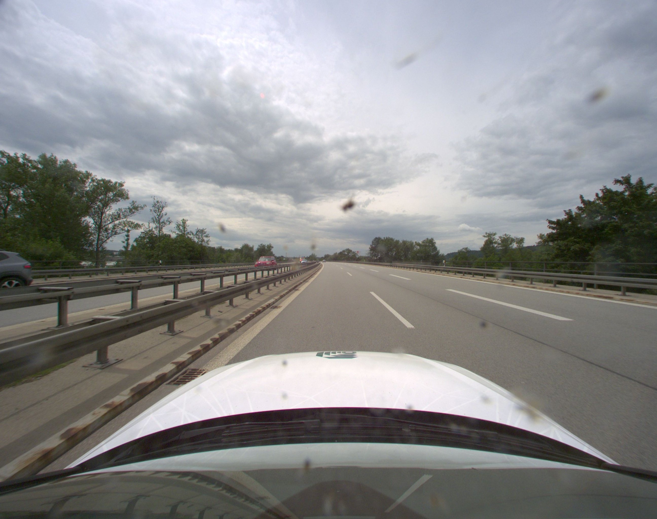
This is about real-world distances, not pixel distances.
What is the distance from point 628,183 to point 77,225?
78478 millimetres

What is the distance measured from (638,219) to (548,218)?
18.3 feet

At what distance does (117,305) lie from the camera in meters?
5.59

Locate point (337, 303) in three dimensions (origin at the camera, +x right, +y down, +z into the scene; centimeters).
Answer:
(15, 154, 844)

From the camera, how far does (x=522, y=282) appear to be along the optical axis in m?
13.2

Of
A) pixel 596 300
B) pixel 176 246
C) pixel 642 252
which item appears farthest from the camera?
pixel 176 246

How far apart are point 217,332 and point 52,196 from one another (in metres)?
62.9

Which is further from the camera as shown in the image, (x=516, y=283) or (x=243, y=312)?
(x=516, y=283)

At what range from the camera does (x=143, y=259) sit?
137 feet

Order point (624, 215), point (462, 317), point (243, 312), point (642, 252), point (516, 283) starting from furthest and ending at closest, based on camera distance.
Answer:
point (624, 215) > point (642, 252) > point (516, 283) > point (243, 312) > point (462, 317)

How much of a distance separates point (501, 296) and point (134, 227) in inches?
3491

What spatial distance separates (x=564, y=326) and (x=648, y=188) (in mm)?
24644

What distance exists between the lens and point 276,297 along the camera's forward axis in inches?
366

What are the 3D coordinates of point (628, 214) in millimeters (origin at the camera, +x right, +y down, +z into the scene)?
(21647, -3151, 18038)

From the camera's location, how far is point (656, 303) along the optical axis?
7140 millimetres

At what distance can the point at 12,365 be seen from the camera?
2.07 meters

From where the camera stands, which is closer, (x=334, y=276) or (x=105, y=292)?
(x=105, y=292)

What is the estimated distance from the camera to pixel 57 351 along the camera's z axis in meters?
2.39

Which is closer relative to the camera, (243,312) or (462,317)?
(462,317)

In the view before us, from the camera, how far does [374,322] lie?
575cm

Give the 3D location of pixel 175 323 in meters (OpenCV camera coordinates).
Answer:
(-2.99, 1.23, 4.67)

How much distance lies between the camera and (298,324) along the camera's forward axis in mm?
5777

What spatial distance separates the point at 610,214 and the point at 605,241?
2.40 metres
